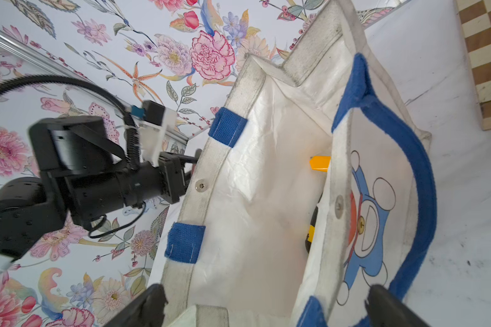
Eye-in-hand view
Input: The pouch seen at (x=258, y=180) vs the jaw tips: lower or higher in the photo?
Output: Higher.
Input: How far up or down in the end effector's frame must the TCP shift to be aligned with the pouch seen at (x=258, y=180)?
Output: Down by 4.3 centimetres.
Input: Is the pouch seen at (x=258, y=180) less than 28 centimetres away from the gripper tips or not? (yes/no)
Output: Yes.
